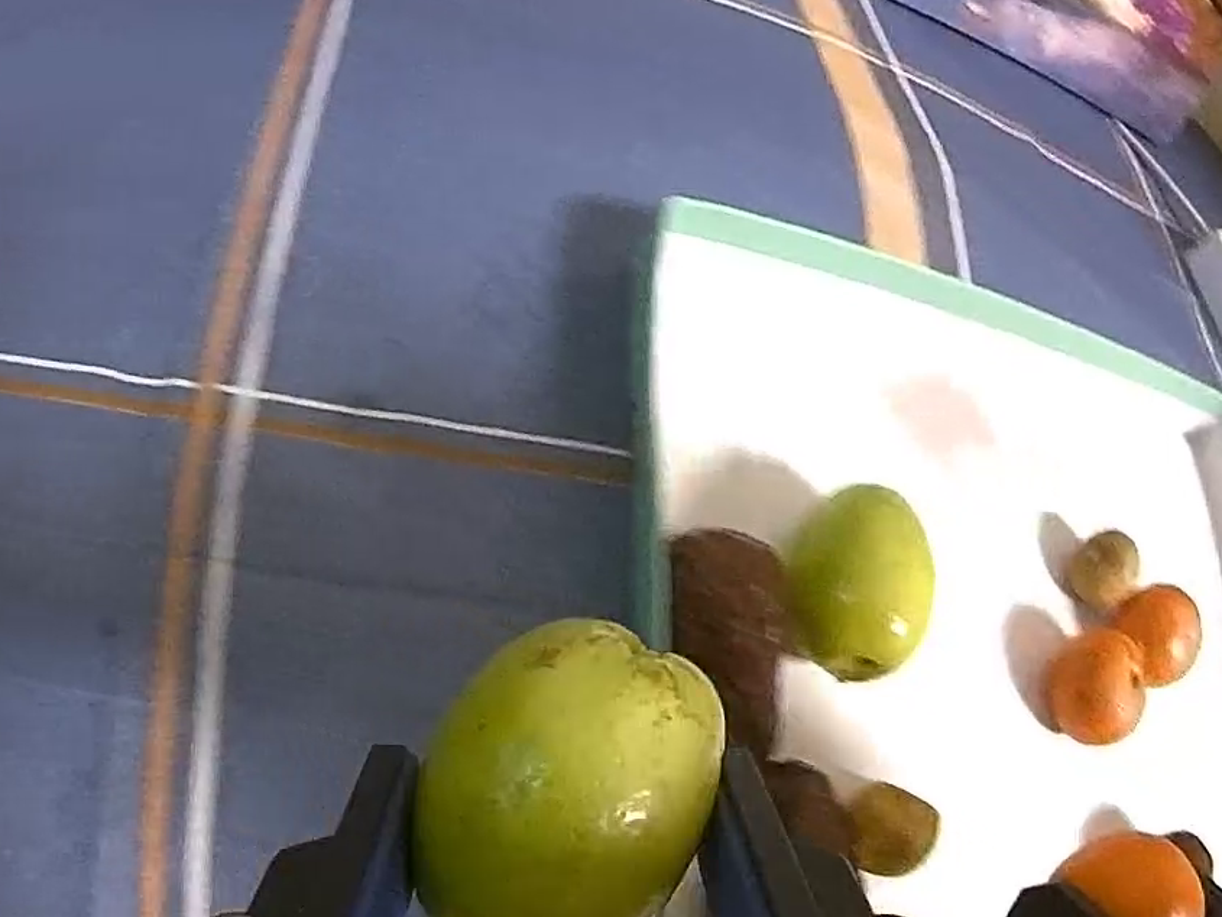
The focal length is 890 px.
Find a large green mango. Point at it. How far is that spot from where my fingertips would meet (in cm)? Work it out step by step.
Where the fingertips would meet: pixel (545, 763), depth ≈ 13.1 cm
Large green mango: pixel (567, 828), depth ≈ 8.3 cm
Ahead = object depth - fingertip depth = 8.3 - 13.1 = -4.8 cm
Right of the fingertips ≈ 0.2 cm
Down from the fingertips ≈ -0.6 cm
Total distance = √(ahead² + right² + down²) = √((-4.8)² + 0.2² + (-0.6)²) = 4.8 cm
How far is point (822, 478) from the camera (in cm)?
23.9
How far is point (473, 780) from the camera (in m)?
0.09
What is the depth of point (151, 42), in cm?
22.7
